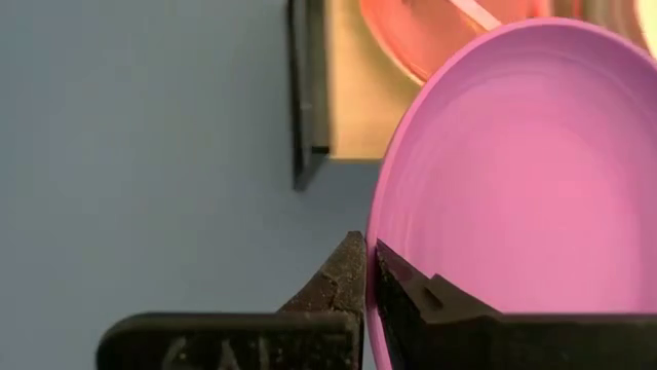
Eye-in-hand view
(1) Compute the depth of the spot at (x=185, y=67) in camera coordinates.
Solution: The spot at (x=185, y=67) sits about 32.2 centimeters away.
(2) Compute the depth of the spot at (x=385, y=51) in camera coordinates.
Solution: The spot at (x=385, y=51) sits about 19.5 centimeters away.
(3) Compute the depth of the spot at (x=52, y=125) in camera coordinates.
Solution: The spot at (x=52, y=125) sits about 28.9 centimeters away.
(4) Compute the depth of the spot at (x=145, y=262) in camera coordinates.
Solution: The spot at (x=145, y=262) sits about 29.2 centimeters away.
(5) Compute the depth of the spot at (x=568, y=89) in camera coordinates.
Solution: The spot at (x=568, y=89) sits about 15.0 centimeters away.
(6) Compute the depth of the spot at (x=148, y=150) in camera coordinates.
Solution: The spot at (x=148, y=150) sits about 30.4 centimeters away.
